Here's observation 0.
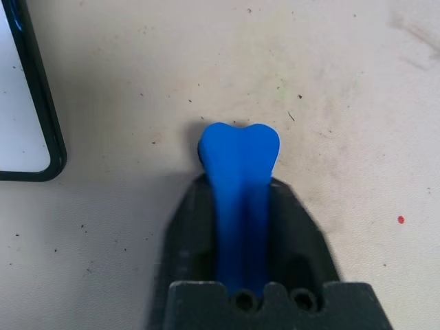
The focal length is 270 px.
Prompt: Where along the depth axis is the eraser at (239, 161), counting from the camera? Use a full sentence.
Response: In this image, the depth of the eraser at (239, 161) is roughly 10.4 cm.

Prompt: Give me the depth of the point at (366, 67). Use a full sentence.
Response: The point at (366, 67) has a depth from the camera of 13.0 cm.

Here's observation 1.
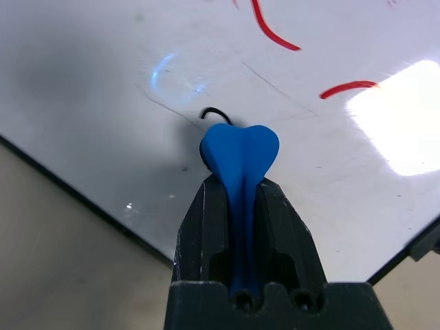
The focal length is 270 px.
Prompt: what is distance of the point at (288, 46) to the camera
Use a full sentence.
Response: The range from the camera to the point at (288, 46) is 12.2 cm.

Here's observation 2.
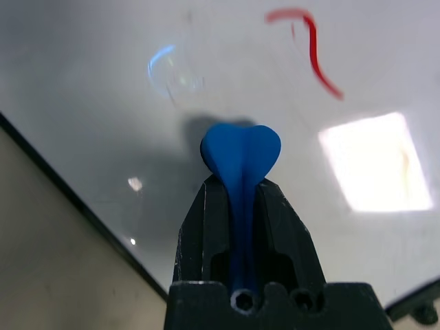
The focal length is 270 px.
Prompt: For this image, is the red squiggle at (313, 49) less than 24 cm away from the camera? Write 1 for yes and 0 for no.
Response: 1

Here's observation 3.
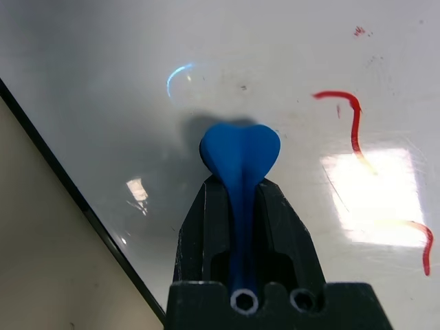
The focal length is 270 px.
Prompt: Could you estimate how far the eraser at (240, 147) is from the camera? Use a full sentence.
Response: The image puts the eraser at (240, 147) at a depth of 10.8 cm.

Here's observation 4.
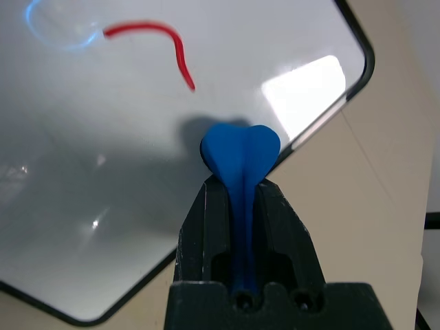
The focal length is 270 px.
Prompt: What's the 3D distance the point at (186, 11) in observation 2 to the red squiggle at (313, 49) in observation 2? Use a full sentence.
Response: The direct distance between the point at (186, 11) in observation 2 and the red squiggle at (313, 49) in observation 2 works out to 5.6 cm.

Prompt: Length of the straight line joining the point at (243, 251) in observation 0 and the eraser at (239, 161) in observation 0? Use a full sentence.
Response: The straight-line distance between the point at (243, 251) in observation 0 and the eraser at (239, 161) in observation 0 is 3.3 cm.

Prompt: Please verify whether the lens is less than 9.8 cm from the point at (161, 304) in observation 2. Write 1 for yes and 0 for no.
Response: 0

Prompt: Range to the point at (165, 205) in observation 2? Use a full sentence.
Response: The range from the camera to the point at (165, 205) in observation 2 is 13.1 cm.

